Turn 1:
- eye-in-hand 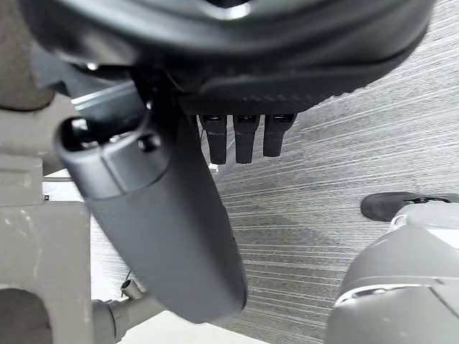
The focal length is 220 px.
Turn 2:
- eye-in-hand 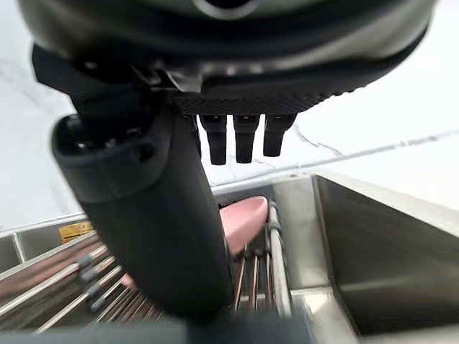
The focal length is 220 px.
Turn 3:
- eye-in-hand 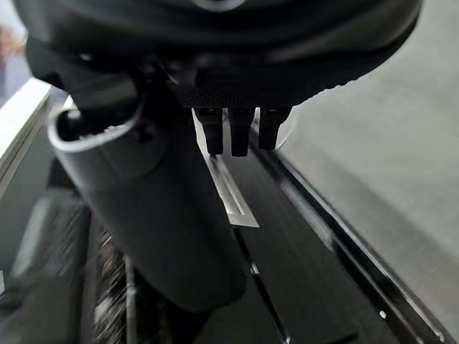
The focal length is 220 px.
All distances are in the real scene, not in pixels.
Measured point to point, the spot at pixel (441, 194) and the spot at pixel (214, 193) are 60.5 cm apart.
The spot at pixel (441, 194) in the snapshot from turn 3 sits 45.6 cm from the camera.
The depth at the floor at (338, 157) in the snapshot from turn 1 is 59.9 cm.
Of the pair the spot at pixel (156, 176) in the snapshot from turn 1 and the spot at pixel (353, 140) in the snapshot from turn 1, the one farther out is the spot at pixel (353, 140) in the snapshot from turn 1.
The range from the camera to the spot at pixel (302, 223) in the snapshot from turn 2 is 35.3 cm.
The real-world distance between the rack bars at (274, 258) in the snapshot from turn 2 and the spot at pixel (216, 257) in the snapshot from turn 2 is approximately 9.0 cm.
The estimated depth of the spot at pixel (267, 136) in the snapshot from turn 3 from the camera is 14.7 cm.
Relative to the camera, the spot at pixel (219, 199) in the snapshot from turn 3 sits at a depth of 7.2 cm.
